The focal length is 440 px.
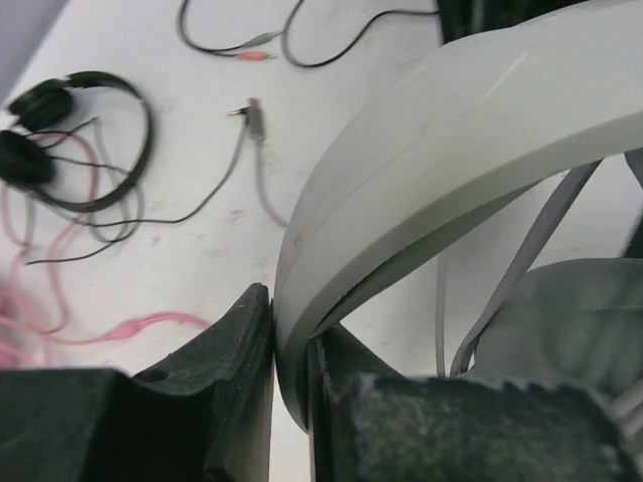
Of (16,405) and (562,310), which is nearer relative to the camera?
(16,405)

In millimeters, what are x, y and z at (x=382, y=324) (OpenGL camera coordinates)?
(59, -82, -426)

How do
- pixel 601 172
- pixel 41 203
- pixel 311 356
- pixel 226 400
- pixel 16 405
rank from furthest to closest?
pixel 41 203, pixel 601 172, pixel 311 356, pixel 226 400, pixel 16 405

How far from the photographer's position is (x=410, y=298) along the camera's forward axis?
1.402 feet

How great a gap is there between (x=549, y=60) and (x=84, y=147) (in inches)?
21.13

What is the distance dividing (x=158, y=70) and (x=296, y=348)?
50.2 cm

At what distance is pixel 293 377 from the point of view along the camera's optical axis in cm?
10.8

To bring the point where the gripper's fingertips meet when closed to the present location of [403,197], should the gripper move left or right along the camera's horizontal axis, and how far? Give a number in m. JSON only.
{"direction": "right", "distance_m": 0.027}

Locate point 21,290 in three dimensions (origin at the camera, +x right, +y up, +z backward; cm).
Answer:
(-34.4, -5.7, -48.0)

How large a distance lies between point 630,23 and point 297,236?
77 mm

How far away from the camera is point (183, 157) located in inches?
19.10

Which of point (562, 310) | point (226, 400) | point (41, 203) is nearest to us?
point (226, 400)

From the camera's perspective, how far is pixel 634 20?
0.076m

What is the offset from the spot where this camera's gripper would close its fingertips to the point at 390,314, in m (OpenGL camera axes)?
(0.078, -0.053, -0.278)

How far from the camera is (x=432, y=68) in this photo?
0.098 meters

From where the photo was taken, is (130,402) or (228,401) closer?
(130,402)

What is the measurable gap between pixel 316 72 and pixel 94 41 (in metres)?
0.288

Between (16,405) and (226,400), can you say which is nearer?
(16,405)

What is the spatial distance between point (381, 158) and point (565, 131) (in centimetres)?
3.5

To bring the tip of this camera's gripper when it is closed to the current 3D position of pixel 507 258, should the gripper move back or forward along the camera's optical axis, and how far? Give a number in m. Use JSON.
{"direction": "forward", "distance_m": 0.273}

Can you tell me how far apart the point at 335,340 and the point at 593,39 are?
7.4 cm

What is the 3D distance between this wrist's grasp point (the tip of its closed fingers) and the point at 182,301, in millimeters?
339

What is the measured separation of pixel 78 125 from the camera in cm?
50.9

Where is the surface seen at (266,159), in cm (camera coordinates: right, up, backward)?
(-6.0, 8.9, -47.2)

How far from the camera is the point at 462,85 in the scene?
88mm

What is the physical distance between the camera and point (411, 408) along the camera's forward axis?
1.28 inches

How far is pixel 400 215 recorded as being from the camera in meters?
0.083
